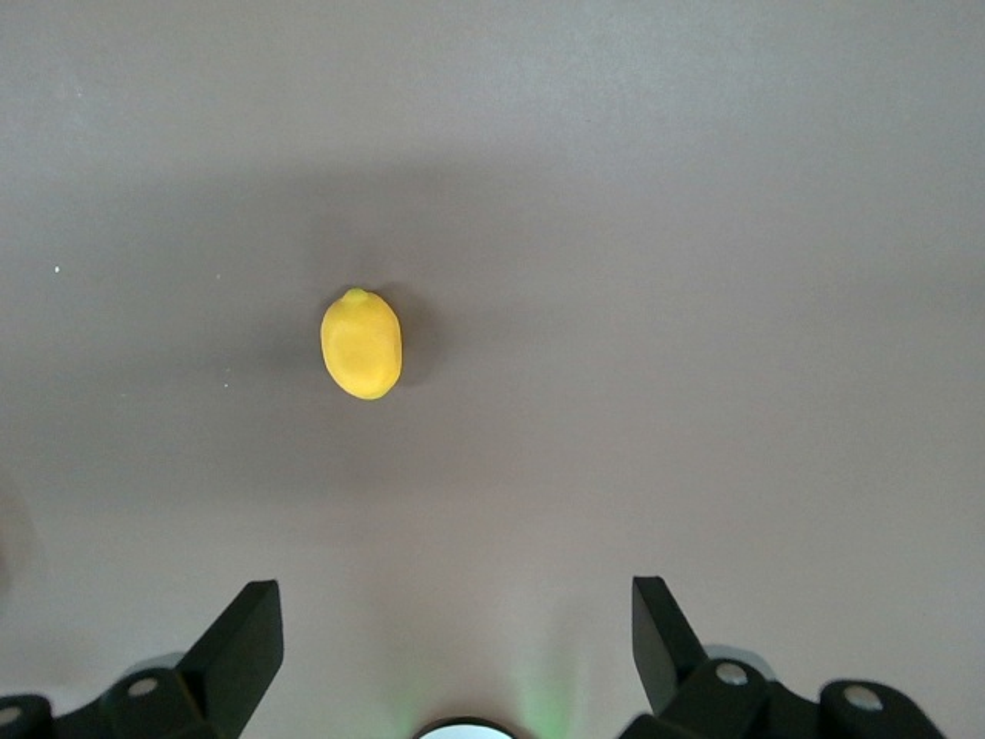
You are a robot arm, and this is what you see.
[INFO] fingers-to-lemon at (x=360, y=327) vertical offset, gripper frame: Up 6.0 centimeters
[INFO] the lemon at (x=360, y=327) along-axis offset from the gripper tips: 29.4 centimeters
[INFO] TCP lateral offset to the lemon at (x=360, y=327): Left 8.8 centimeters
